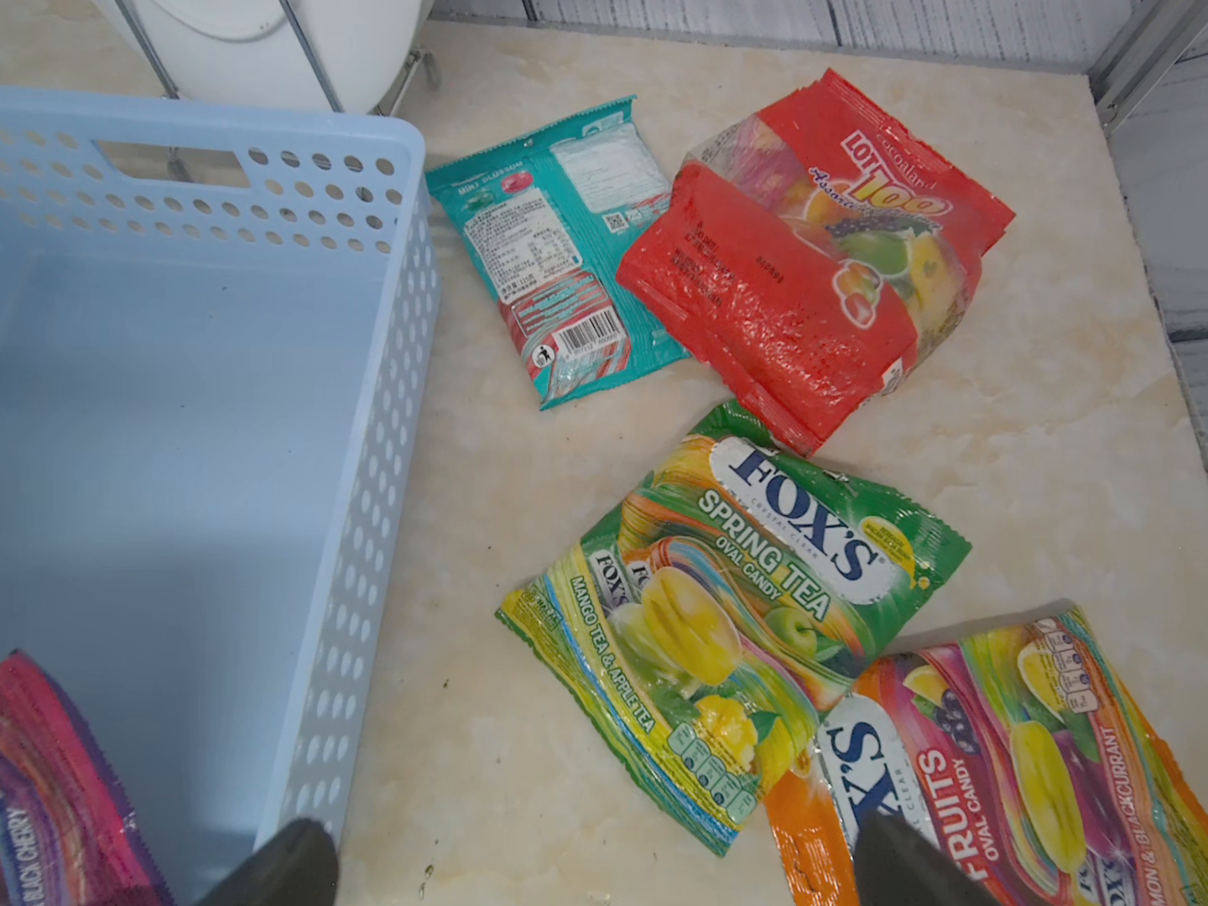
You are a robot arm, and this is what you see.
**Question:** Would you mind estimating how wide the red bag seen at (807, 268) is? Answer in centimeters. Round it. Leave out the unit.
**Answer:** 15

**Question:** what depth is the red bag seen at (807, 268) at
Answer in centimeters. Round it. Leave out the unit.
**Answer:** 25

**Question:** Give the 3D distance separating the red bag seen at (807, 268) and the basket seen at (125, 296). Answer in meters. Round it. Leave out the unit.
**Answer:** 0.35

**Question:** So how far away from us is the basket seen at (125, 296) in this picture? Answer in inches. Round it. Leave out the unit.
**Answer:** 12

